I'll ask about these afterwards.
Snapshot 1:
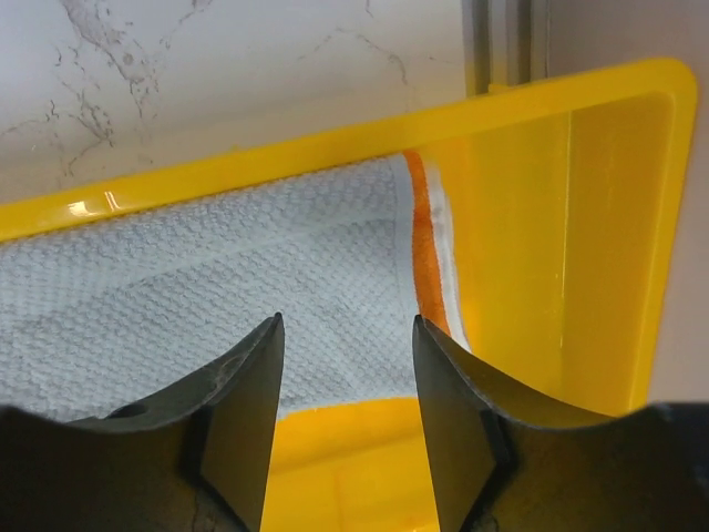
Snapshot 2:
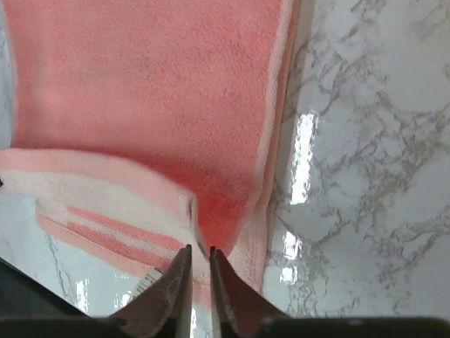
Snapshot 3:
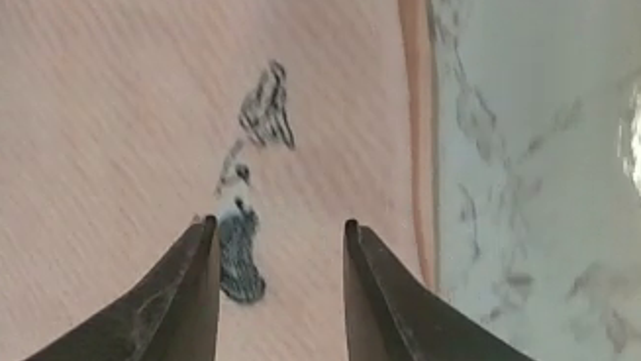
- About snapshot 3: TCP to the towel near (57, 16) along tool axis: 5.2 inches
